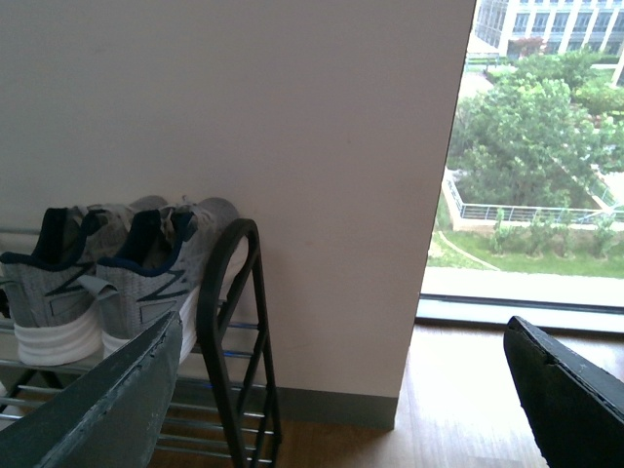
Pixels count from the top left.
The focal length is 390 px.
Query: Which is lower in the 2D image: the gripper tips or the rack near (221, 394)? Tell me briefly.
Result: The rack near (221, 394) is lower in the 2D image.
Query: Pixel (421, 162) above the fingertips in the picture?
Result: Yes.
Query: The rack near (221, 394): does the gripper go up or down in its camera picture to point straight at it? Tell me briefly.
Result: Looks like down.
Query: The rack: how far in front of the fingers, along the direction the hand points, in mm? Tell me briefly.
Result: 179 millimeters or so.
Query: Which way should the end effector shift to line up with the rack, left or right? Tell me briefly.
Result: Left, as far as I can tell.
